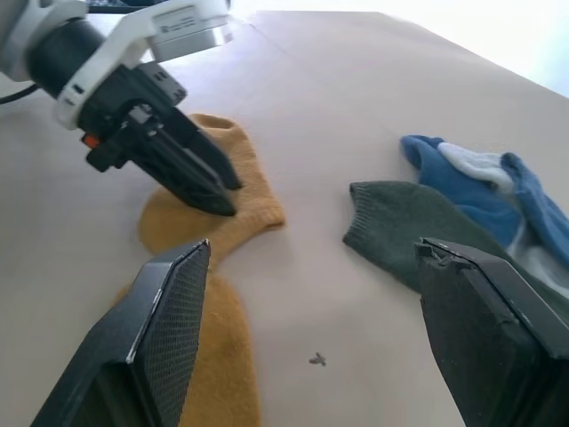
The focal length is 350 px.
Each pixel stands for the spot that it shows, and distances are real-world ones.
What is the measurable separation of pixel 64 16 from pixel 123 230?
12.6 centimetres

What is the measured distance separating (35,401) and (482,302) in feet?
0.582

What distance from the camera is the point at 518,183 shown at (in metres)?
0.271

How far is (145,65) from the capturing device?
20.7 cm

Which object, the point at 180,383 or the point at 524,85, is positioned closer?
the point at 180,383

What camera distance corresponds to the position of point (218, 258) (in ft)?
0.717

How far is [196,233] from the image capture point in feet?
0.741

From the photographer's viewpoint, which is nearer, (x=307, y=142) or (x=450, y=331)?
(x=450, y=331)

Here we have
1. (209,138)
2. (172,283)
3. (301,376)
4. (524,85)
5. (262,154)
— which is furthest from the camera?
(524,85)

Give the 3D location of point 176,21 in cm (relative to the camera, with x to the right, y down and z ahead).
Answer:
(-5.5, -10.3, 18.7)

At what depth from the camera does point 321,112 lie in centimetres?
38.4

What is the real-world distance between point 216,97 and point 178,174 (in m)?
0.186

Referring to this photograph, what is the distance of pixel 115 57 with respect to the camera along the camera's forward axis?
0.615ft

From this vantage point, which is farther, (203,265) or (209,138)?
(209,138)

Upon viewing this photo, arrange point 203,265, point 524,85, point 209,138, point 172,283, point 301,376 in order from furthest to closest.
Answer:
point 524,85
point 209,138
point 301,376
point 203,265
point 172,283

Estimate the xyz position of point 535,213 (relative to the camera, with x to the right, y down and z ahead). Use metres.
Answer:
(0.188, 0.001, 0.254)

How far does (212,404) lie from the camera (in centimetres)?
15.2

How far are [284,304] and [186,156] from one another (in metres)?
0.105

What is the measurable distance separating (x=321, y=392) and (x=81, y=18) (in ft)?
0.808

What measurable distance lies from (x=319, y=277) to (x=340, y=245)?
0.034 meters

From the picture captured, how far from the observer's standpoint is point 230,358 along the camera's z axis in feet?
0.539

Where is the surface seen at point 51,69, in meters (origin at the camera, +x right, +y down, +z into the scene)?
(-0.128, -0.080, 0.195)

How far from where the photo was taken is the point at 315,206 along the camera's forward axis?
0.270 metres
